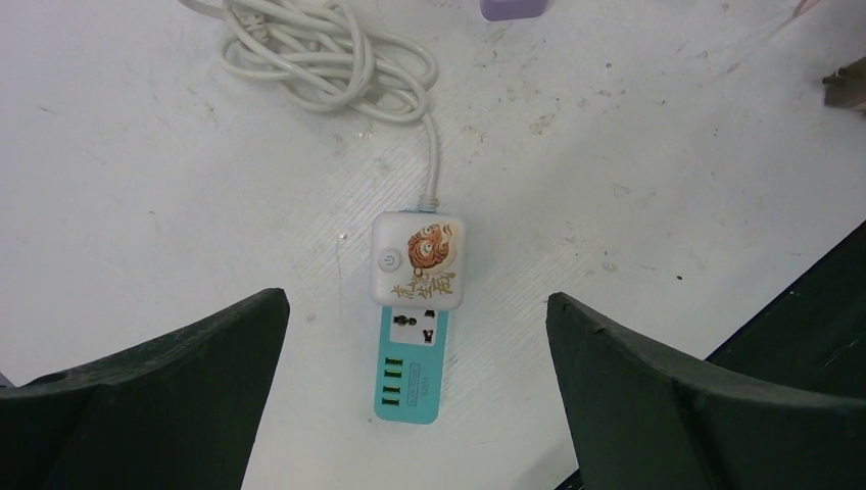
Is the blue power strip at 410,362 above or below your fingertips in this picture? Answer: below
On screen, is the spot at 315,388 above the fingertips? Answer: no
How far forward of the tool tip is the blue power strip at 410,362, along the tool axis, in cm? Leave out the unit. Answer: 6.1
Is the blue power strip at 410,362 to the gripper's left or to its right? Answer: left
